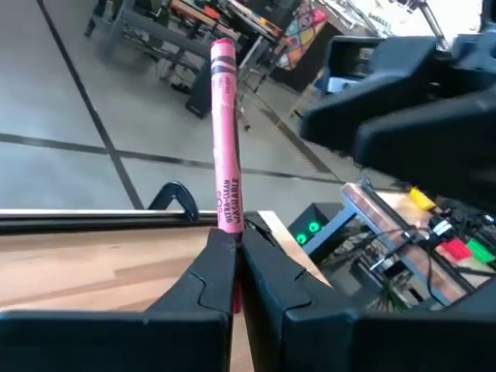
I'd like the distance from the camera to the pink crayon. Reply in plain English. -> Somewhere near 10 cm.
What is the length of the pink crayon at its widest or tallest, whichever is longer? Reply in plain English. -> Around 6 cm long.
